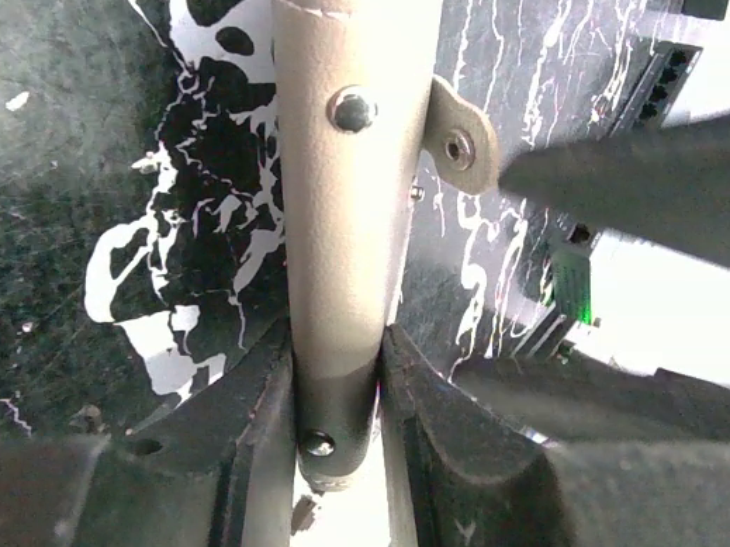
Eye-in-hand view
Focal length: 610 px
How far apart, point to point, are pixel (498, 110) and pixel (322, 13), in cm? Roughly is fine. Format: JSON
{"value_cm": 16}

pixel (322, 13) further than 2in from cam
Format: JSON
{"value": true}

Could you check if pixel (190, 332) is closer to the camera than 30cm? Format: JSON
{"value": true}

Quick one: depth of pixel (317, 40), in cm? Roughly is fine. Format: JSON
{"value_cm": 8}

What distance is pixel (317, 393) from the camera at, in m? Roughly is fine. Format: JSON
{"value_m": 0.12}

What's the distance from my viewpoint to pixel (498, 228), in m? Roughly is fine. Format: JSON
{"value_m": 0.27}

